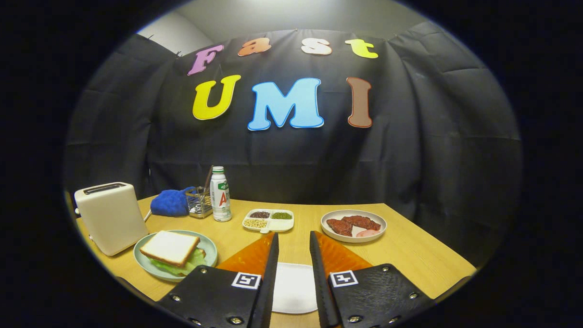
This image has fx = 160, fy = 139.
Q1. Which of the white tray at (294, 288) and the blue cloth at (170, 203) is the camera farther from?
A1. the blue cloth

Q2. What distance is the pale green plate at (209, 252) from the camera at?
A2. about 10.3 inches

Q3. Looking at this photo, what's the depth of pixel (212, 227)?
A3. about 15.9 inches

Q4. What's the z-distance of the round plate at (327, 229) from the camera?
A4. about 14.3 inches

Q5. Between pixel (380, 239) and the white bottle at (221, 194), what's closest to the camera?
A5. pixel (380, 239)

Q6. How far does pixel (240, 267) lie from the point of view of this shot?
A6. about 2.9 inches

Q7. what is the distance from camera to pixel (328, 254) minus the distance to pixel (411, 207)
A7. about -19.2 inches

